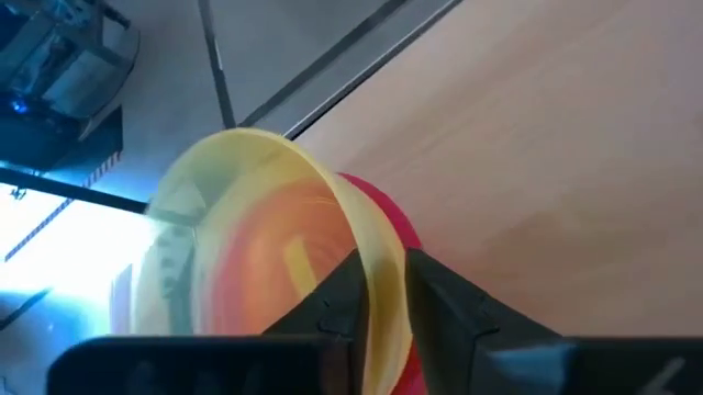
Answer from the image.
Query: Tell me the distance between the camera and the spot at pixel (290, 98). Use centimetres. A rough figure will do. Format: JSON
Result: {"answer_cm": 163}
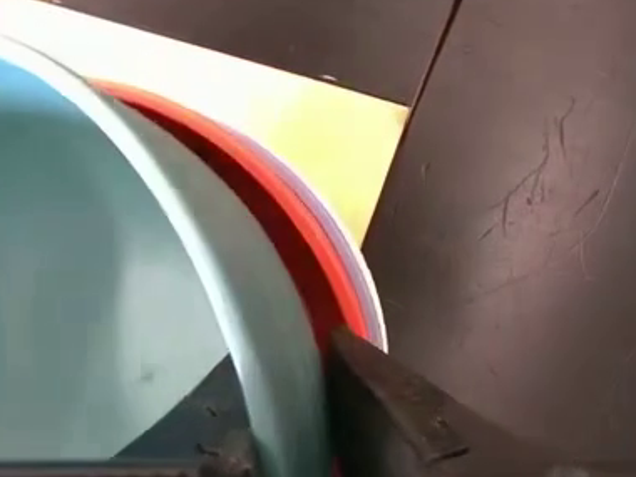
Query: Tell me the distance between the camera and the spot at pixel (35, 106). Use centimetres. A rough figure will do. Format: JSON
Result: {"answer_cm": 12}
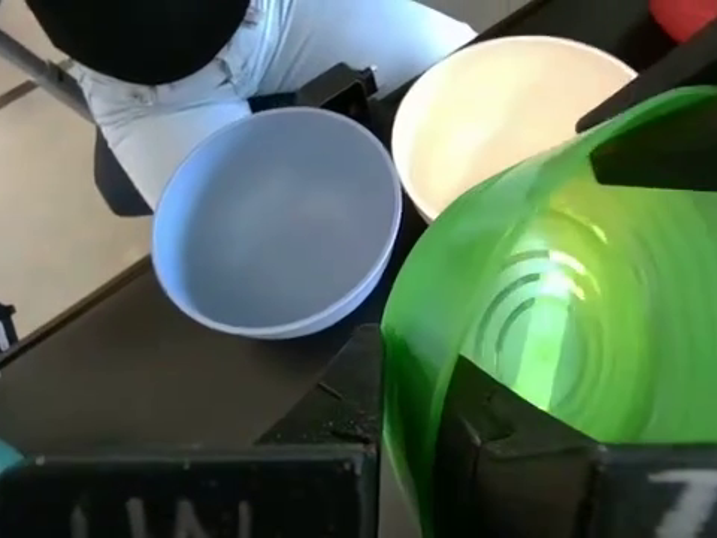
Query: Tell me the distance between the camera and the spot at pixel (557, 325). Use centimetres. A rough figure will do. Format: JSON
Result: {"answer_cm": 14}
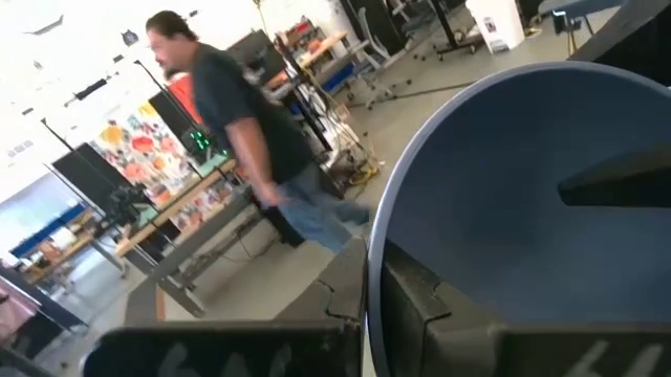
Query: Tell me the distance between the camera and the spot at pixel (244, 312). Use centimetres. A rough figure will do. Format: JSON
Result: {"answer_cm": 245}
